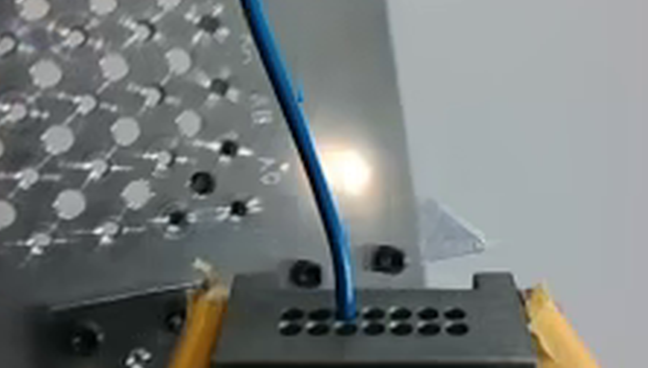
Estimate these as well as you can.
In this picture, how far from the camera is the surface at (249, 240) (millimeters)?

287 millimeters

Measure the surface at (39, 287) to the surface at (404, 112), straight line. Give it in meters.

0.140 meters

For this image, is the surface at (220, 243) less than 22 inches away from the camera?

yes

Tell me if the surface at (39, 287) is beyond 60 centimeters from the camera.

no

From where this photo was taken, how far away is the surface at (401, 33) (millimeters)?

320 millimeters

